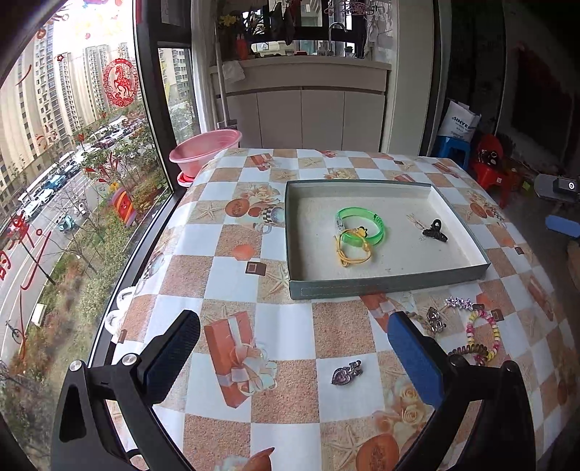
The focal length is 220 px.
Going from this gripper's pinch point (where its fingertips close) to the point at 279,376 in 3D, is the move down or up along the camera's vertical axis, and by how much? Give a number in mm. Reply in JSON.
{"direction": "down", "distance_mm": 91}

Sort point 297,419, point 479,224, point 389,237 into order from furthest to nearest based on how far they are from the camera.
point 479,224 > point 389,237 > point 297,419

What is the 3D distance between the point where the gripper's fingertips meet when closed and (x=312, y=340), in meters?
0.109

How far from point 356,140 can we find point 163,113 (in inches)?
50.86

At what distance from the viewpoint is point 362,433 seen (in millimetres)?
145

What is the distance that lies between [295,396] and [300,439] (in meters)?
0.045

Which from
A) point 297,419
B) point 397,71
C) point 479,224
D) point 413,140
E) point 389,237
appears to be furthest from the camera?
point 413,140

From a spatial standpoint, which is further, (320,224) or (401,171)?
(401,171)

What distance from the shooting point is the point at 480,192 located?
0.418 meters

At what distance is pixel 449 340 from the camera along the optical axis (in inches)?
7.81

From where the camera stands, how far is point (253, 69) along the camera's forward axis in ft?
3.502

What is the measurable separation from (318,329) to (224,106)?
1473mm

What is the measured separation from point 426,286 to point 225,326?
0.247 m

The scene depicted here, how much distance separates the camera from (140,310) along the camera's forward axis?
22.7cm

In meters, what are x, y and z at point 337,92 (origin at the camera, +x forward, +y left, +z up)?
(1.196, -0.297, 1.021)

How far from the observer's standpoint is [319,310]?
0.242m

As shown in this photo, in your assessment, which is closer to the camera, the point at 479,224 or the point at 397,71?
the point at 479,224

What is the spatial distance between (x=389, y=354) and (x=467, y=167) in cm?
197.3

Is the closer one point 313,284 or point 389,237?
point 313,284

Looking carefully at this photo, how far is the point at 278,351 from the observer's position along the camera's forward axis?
210 millimetres

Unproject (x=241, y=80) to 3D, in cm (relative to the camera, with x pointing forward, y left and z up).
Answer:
(112.3, 32.6, 107.8)

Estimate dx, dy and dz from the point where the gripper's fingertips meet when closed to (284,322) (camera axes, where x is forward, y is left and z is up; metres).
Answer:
(0.102, 0.009, -0.047)

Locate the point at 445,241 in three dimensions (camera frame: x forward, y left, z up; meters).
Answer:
(0.297, -0.245, 0.011)

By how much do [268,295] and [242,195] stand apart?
0.216m

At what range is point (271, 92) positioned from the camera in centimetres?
120.2

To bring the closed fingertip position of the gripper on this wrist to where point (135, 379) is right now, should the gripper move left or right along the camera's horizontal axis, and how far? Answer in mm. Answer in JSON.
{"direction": "left", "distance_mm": 54}

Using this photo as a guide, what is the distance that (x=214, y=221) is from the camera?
0.342 metres
